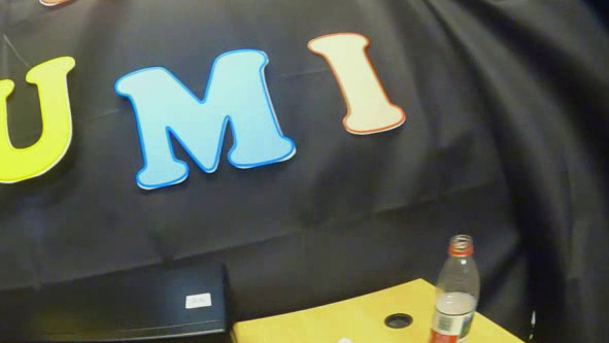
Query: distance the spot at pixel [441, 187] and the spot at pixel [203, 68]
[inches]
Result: About 24.3 in
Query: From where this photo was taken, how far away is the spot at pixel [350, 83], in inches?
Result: About 29.2 in
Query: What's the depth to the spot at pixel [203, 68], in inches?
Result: About 26.2 in
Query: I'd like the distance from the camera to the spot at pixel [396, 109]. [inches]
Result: About 29.9 in
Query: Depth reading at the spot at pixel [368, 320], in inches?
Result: About 21.8 in
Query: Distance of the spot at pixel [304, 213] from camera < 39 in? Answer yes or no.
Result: Yes
